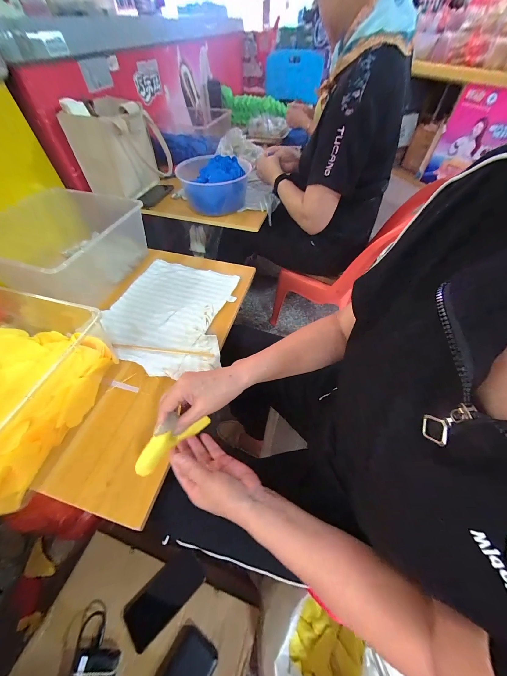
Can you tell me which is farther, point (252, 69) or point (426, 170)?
point (426, 170)

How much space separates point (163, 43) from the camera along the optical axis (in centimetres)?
95.2

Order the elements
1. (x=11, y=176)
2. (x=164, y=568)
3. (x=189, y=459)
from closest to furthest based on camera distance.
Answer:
1. (x=189, y=459)
2. (x=164, y=568)
3. (x=11, y=176)

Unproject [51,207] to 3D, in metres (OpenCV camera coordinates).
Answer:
(-0.552, -0.356, 0.644)

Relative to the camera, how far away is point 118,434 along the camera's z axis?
0.41m

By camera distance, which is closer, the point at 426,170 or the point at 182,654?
the point at 182,654

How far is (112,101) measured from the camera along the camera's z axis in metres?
0.73

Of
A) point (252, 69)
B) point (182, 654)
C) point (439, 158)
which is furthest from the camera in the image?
point (439, 158)

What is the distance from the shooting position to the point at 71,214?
69.4cm

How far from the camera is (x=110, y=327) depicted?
1.738 ft

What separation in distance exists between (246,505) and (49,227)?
846 millimetres

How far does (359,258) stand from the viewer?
28.22 inches

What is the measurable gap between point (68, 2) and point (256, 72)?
1.65 m

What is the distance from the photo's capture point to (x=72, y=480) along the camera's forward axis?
35.8 centimetres

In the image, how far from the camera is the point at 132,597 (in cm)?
50.9

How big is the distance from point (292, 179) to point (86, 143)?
23.25 inches

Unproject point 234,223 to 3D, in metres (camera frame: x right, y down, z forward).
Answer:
(-0.059, -0.346, 0.713)

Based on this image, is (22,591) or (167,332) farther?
(22,591)

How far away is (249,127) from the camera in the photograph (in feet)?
4.20

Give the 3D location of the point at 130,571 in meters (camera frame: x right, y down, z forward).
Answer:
(-0.280, 0.528, 0.535)

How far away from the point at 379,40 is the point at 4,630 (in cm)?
161.4

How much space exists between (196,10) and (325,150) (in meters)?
1.31

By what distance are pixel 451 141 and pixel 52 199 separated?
8.796ft
